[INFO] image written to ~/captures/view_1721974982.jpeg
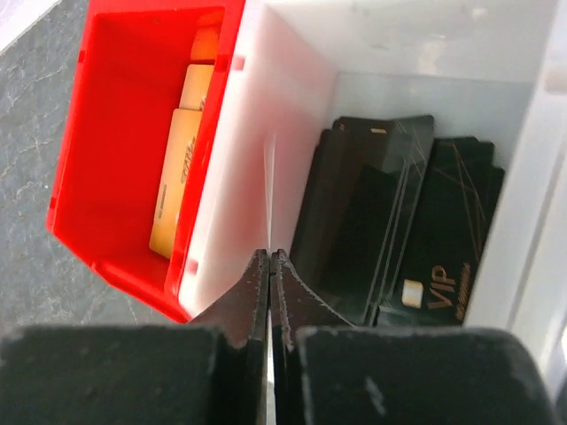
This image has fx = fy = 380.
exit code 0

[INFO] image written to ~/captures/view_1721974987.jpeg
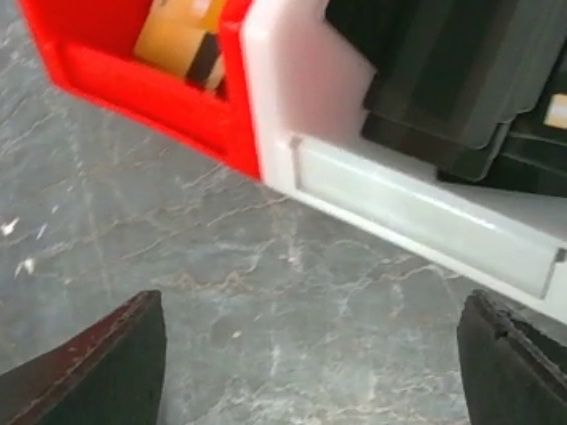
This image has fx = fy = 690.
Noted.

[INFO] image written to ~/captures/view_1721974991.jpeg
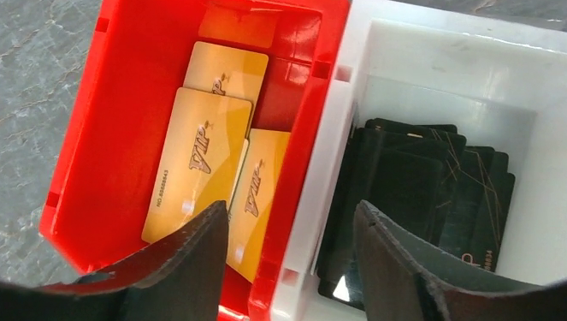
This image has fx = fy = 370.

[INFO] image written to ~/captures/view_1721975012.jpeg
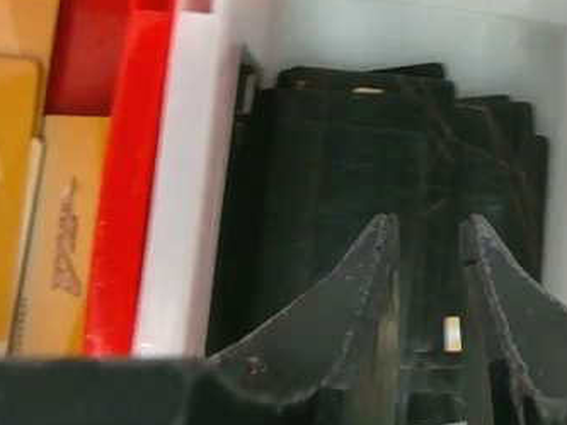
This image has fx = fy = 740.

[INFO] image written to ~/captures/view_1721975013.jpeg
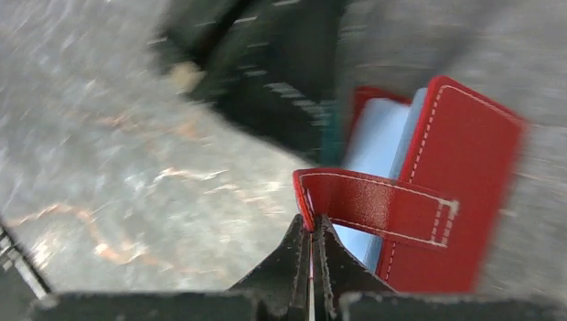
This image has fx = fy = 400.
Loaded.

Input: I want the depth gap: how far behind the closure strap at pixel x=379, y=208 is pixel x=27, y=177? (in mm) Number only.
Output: 128
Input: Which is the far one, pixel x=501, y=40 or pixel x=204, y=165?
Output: pixel x=204, y=165
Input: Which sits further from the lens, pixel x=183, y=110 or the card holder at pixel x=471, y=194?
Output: pixel x=183, y=110
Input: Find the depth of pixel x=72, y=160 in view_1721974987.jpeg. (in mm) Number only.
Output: 338
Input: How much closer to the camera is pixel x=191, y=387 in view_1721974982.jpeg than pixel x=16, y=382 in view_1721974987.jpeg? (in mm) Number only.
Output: 64
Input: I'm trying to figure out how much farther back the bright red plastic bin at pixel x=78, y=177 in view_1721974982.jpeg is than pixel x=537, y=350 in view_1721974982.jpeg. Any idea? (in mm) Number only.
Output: 131
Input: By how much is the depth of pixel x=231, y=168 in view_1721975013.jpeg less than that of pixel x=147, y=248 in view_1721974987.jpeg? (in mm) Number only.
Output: 79
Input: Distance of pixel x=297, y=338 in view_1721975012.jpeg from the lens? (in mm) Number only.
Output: 88
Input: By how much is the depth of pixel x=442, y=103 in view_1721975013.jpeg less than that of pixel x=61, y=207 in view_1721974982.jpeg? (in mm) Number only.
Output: 72
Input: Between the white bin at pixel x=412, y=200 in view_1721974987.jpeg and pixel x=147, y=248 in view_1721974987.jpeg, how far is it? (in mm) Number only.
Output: 142
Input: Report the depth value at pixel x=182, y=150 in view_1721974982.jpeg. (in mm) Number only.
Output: 268
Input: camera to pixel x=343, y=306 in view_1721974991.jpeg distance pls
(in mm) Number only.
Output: 220
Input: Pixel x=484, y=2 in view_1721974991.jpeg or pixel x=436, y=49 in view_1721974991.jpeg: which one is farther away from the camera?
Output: pixel x=484, y=2 in view_1721974991.jpeg
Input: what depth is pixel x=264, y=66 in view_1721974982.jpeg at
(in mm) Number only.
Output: 163
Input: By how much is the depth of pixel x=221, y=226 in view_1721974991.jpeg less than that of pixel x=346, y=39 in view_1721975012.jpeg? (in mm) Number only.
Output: 114
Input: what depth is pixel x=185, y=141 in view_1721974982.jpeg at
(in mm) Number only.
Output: 268
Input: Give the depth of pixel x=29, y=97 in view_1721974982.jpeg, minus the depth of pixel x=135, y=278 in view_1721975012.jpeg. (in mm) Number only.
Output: 233
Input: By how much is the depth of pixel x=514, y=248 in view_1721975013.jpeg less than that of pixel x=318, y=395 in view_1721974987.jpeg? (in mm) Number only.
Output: 81
